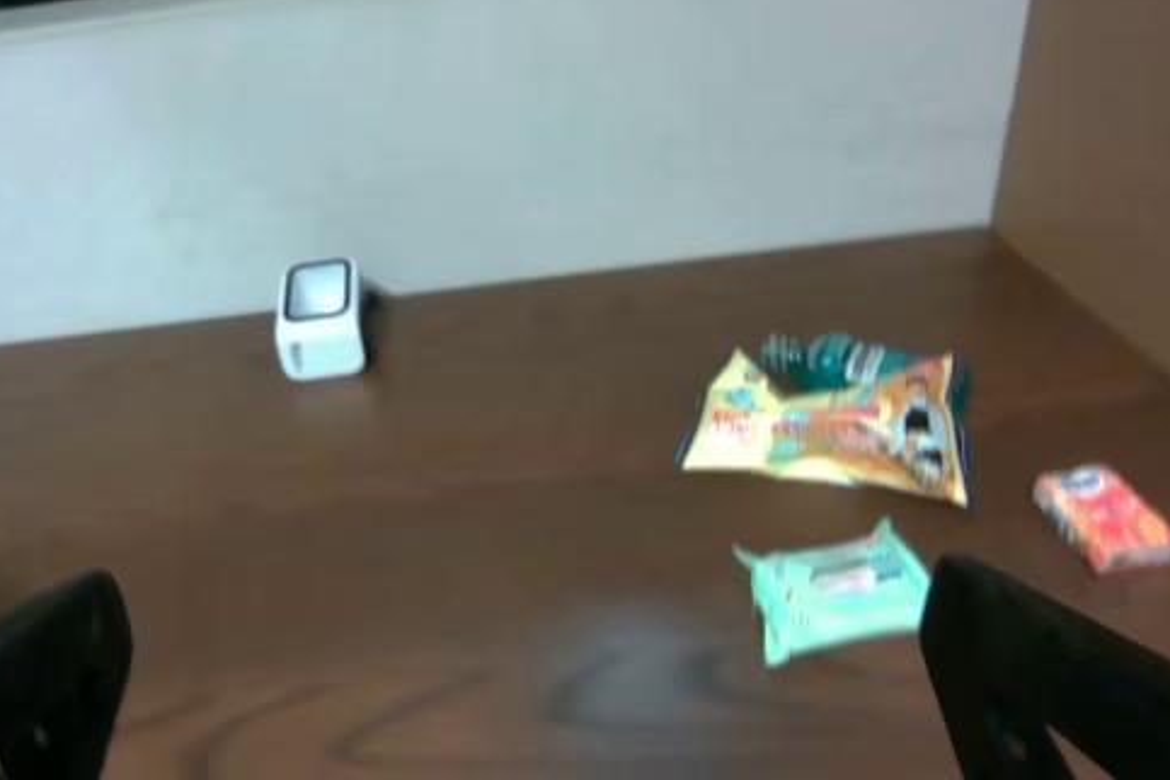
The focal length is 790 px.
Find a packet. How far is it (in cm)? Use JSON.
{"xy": [839, 594], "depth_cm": 51.5}
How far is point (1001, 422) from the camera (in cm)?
66.4
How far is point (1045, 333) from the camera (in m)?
0.75
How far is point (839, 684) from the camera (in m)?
0.49
